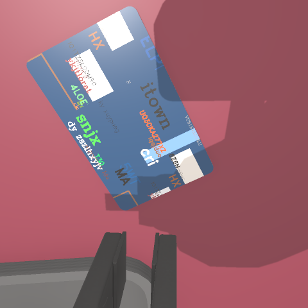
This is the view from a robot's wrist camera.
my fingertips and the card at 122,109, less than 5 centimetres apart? Nope.
